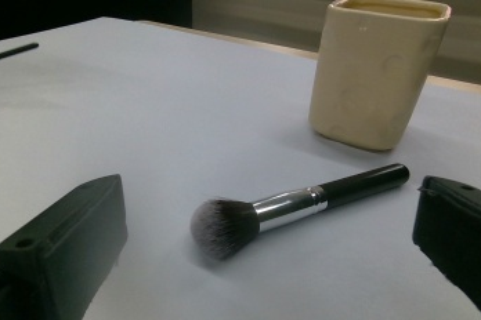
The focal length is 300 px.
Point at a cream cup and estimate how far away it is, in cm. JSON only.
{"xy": [379, 73], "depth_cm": 21.9}
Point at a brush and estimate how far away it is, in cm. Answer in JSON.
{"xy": [295, 207], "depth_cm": 18.9}
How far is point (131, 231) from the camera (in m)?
0.190
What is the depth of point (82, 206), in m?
0.070
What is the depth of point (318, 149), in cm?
26.4
